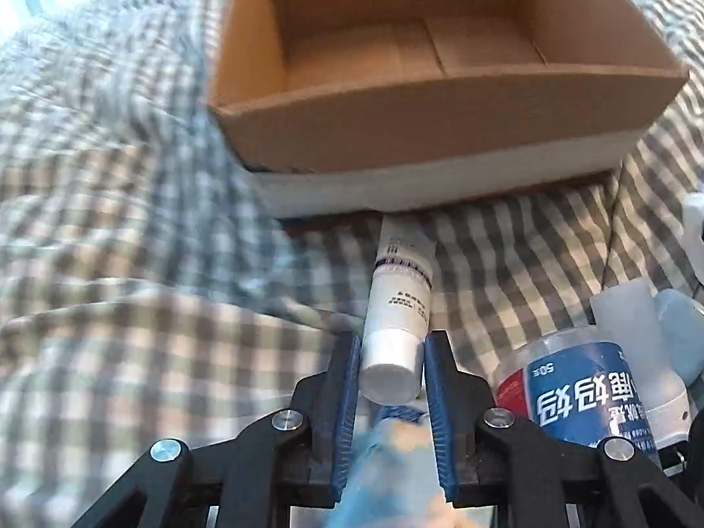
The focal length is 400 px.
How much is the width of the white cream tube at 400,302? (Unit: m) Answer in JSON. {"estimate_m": 0.02}
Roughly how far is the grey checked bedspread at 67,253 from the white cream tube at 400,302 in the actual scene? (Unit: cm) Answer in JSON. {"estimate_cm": 16}
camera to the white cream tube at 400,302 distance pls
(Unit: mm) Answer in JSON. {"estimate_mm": 133}
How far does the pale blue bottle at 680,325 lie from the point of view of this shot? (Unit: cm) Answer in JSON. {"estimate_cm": 16}
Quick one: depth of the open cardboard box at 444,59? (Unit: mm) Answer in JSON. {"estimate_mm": 269}
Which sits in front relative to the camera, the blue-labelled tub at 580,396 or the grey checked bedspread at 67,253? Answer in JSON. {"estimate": "blue-labelled tub"}
